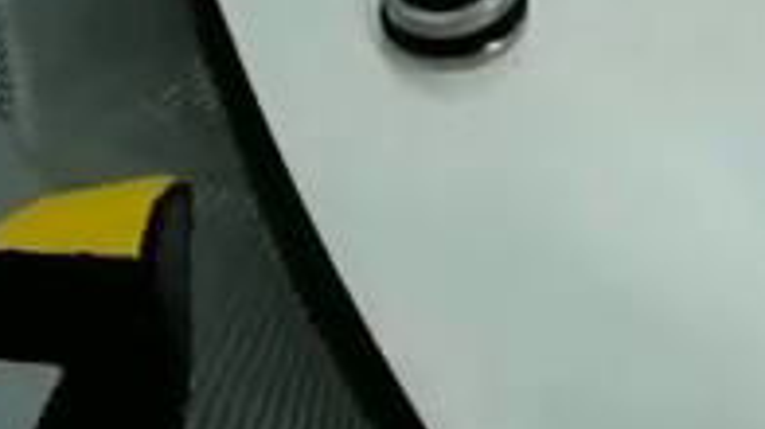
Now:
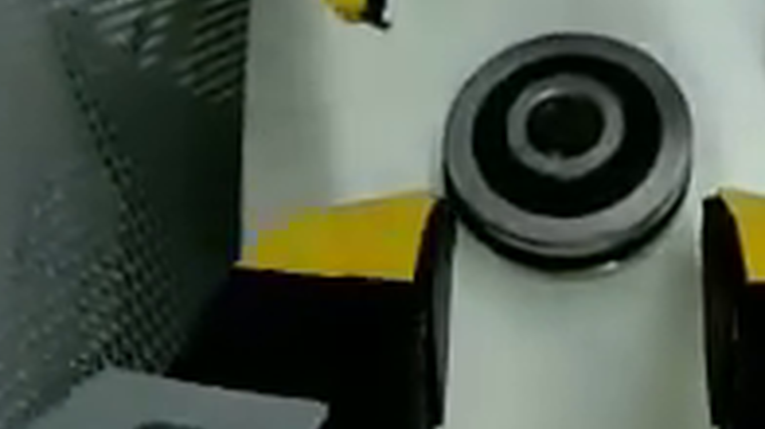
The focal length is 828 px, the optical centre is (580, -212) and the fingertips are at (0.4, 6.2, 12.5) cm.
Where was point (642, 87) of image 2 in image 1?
out of view
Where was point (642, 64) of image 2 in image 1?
out of view
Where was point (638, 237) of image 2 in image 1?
[505, 13]
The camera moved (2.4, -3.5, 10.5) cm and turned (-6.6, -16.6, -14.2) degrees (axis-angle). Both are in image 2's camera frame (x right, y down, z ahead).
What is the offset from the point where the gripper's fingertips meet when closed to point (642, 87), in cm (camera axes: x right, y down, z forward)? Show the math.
Match in image 1: out of view, so can't triangulate
Estimated depth ≈ 13.4 cm
Right of the camera ≈ 1.0 cm
Down from the camera ≈ 5.1 cm
Offset = (right, down, depth) - fingertips = (1.0, 5.1, 13.4) - (0.4, 6.2, 12.5) = (0.6, -1.1, 0.9) cm
Between the fingers? maybe
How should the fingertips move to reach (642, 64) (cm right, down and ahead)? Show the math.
Match in image 1: out of view, so can't triangulate
Estimated depth ≈ 13.8 cm
Right of the camera ≈ 1.1 cm
Down from the camera ≈ 4.8 cm
Offset = (right, down, depth) - fingertips = (1.1, 4.8, 13.8) - (0.4, 6.2, 12.5) = (0.7, -1.4, 1.3) cm
Between the fingers? maybe
